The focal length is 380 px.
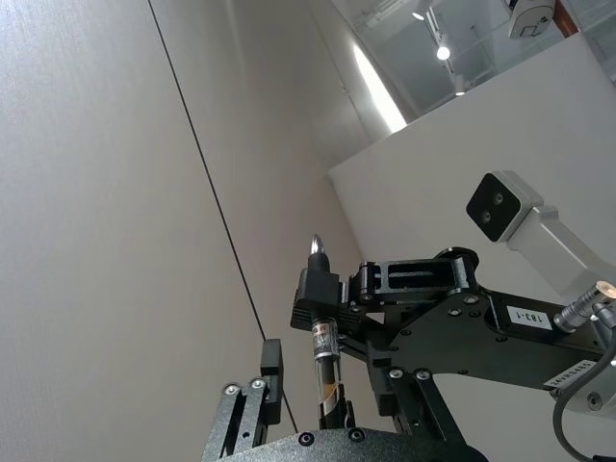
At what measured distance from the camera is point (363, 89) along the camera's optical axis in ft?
4.921

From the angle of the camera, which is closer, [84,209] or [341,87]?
[84,209]

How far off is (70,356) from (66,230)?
107 mm

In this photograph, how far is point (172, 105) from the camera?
53.7cm

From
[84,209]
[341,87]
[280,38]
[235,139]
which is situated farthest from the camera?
[341,87]

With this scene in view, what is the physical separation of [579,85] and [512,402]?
2.122 ft

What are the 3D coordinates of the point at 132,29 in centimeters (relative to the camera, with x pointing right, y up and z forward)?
(-25.0, 27.7, 53.1)

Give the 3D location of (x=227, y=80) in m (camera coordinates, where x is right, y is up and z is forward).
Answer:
(-0.149, 0.265, 0.690)

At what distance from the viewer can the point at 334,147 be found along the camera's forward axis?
3.302 ft

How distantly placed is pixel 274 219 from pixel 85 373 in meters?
0.377

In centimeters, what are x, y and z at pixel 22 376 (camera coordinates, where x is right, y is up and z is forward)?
(-20.6, -10.9, 26.9)

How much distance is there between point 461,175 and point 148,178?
653 millimetres

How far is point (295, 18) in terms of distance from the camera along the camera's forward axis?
1187mm

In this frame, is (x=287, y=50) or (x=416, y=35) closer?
(x=287, y=50)

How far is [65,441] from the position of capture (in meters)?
0.276

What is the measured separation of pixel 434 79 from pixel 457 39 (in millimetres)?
367

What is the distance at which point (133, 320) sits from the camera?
35.2cm

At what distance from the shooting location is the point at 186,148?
1.712 ft

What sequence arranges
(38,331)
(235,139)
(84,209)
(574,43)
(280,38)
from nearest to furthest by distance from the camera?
(38,331)
(84,209)
(235,139)
(574,43)
(280,38)

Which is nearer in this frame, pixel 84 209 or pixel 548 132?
pixel 84 209

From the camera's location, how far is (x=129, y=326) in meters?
0.347

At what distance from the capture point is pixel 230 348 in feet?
1.441
